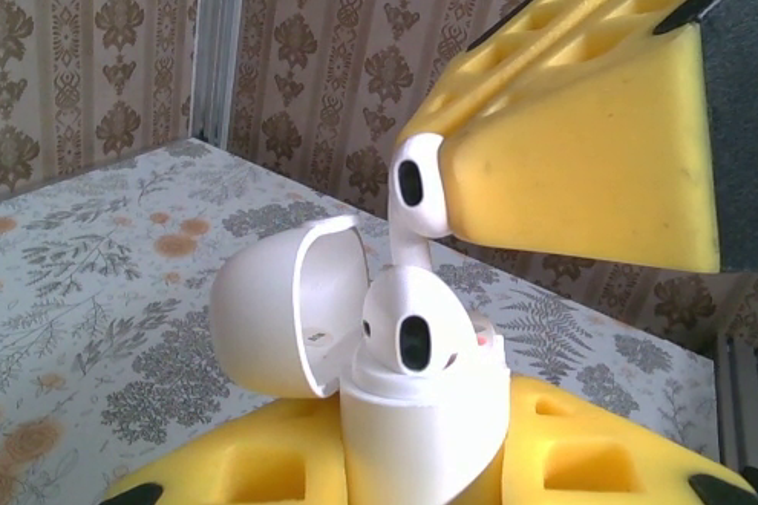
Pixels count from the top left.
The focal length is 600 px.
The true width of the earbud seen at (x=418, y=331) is 0.5 in.
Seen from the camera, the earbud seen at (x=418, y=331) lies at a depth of 2.7 in.
